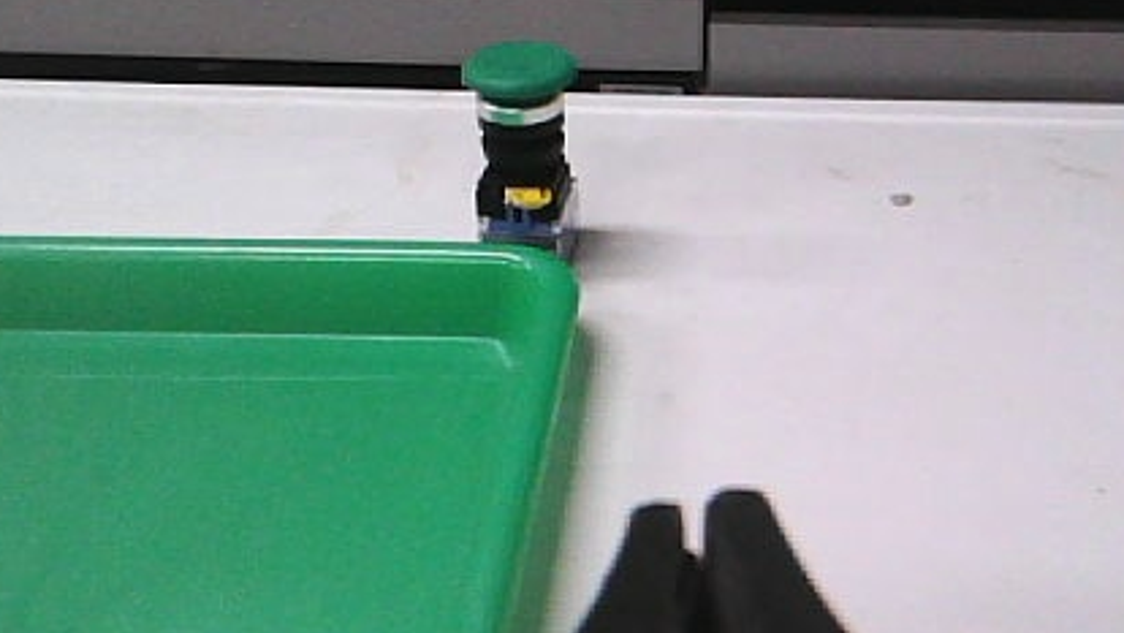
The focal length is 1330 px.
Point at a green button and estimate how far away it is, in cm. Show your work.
Position in the image: (519, 69)
Edges: (462, 73), (576, 73)
Apparent size = 576 - 462 = 114 px
Physical size ≈ 3.7 cm
Distance from the camera = focal length * physical size / apparent size = 1330 * 3.7 / 114 = 43.2 cm
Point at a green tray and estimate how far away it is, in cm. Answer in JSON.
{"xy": [183, 509], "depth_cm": 37.1}
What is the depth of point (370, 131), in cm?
57.6
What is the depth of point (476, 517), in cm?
36.8
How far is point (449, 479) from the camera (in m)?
0.381
